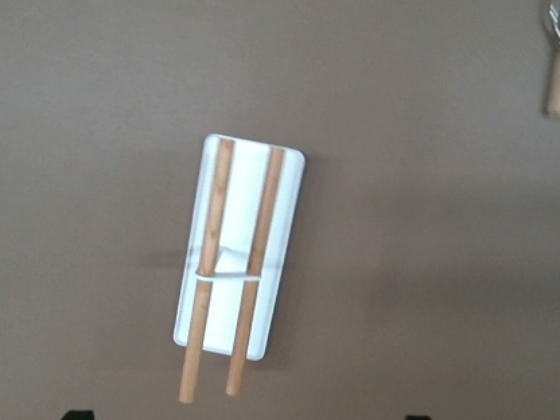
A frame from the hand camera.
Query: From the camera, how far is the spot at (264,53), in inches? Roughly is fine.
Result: 22 in
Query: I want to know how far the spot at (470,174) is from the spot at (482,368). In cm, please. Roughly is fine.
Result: 23 cm
